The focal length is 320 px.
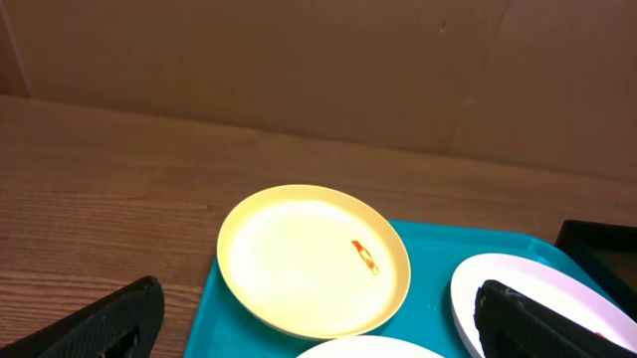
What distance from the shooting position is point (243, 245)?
0.32 meters

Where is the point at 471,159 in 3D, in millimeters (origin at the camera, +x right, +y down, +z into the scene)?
(302, -41, 646)

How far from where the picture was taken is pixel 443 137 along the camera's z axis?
0.64 m

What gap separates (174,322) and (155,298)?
19.2 centimetres

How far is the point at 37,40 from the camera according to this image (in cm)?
51.8

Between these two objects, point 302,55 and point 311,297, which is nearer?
point 311,297

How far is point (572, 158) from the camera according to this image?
2.226ft

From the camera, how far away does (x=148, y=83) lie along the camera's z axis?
0.56m

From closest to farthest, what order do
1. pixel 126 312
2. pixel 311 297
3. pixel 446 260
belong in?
pixel 126 312 < pixel 311 297 < pixel 446 260

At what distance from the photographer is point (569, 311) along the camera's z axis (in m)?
0.33

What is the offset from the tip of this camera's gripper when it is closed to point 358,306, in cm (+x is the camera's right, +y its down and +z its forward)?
(3.5, 7.9, 19.2)

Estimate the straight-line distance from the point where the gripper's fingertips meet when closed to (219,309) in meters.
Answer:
0.20

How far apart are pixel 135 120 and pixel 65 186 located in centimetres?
20.9

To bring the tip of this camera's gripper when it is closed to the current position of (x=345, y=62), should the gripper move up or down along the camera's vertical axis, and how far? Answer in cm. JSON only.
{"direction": "up", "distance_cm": 23.4}

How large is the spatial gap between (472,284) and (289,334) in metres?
0.20

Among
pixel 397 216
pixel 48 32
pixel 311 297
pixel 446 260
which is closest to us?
pixel 311 297

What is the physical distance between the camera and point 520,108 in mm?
612

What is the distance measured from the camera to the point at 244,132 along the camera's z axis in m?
0.58

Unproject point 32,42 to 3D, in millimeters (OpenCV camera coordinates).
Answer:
(-468, -224, 520)

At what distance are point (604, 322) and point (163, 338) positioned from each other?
0.41m

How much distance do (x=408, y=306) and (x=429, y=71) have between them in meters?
0.42

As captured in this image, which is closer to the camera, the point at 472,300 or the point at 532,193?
the point at 472,300

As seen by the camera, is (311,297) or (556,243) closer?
(311,297)

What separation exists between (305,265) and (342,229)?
0.07 m

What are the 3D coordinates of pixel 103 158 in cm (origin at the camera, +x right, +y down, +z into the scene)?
(-29.5, -2.9, 43.4)

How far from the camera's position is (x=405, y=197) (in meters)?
0.48

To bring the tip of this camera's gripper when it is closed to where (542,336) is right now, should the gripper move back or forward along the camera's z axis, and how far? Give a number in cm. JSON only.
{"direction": "back", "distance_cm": 2.7}
